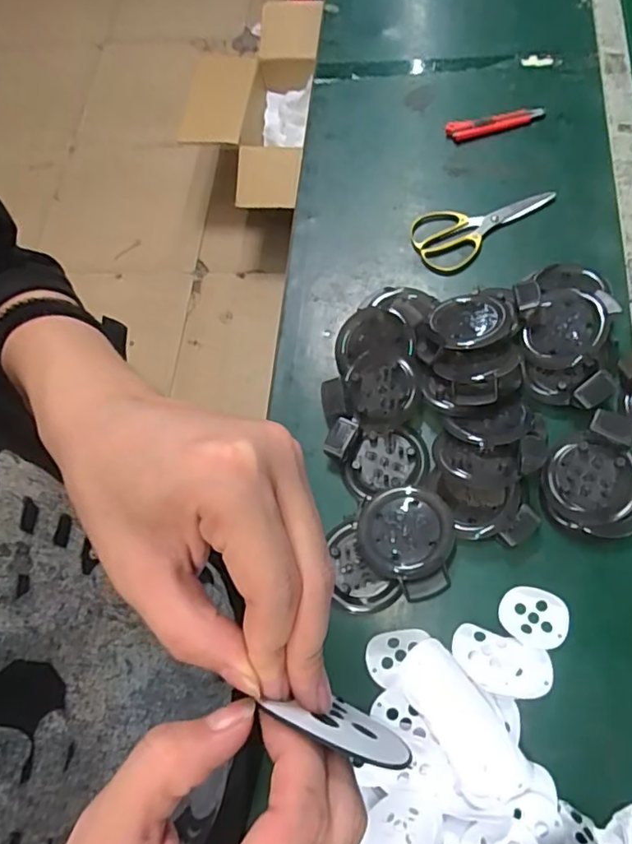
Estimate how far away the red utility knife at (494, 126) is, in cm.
76.1
